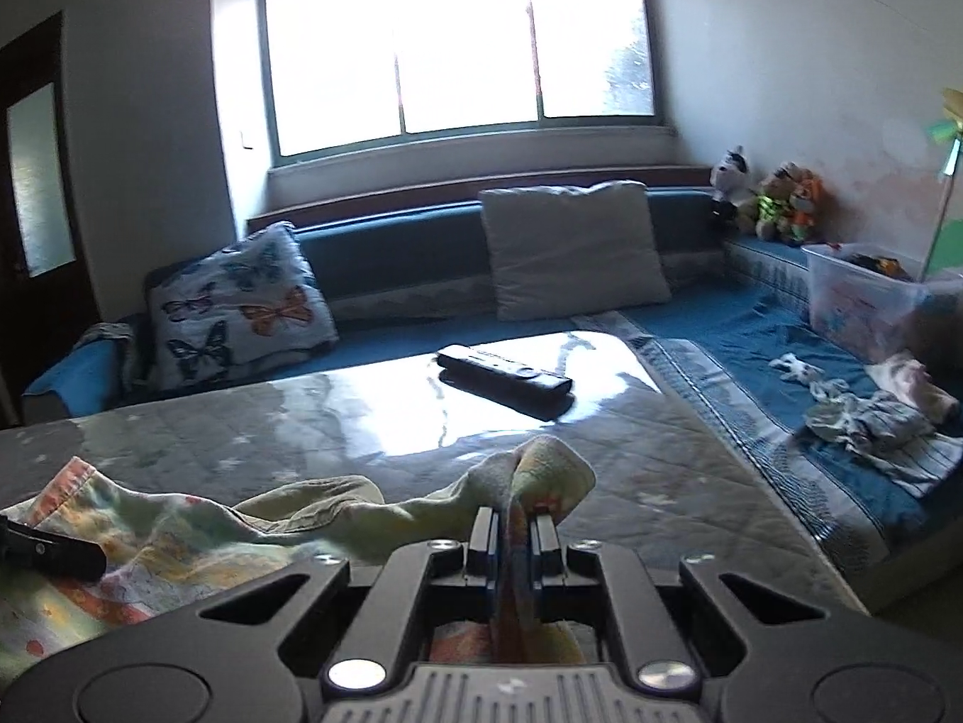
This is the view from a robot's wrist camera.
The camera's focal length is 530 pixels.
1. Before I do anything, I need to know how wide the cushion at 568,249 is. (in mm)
Approximately 585 mm
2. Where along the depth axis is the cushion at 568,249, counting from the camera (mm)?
Approximately 1767 mm
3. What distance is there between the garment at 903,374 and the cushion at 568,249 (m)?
Approximately 1.166 m
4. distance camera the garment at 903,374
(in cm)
Approximately 91.1 cm
